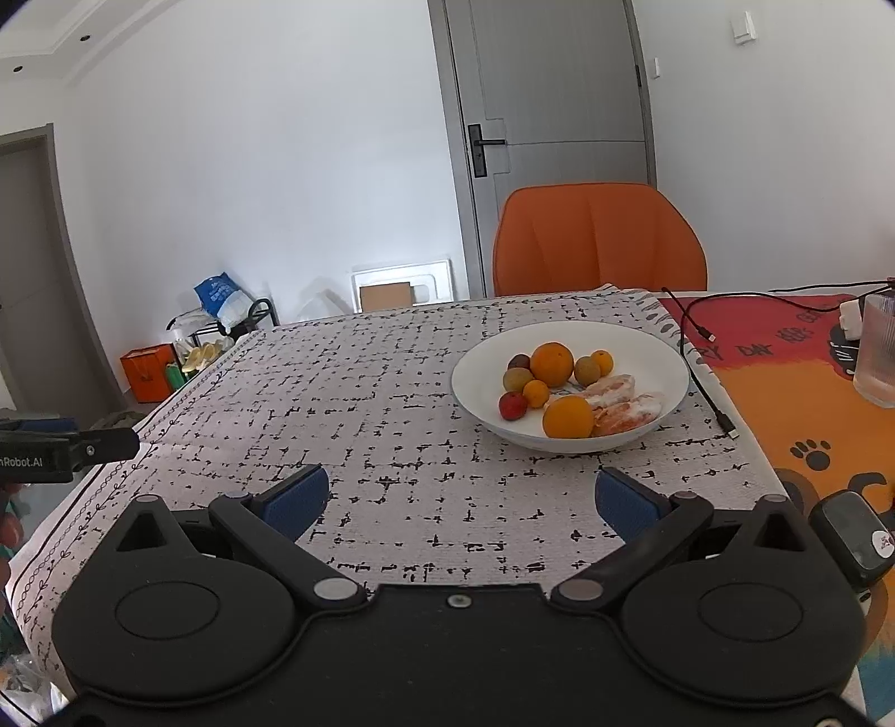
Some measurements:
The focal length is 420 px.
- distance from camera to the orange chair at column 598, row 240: 85 cm
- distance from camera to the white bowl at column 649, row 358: 37 cm
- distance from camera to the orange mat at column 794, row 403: 31 cm
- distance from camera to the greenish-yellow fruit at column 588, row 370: 37 cm
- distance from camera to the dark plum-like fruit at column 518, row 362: 39 cm
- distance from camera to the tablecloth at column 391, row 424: 38 cm
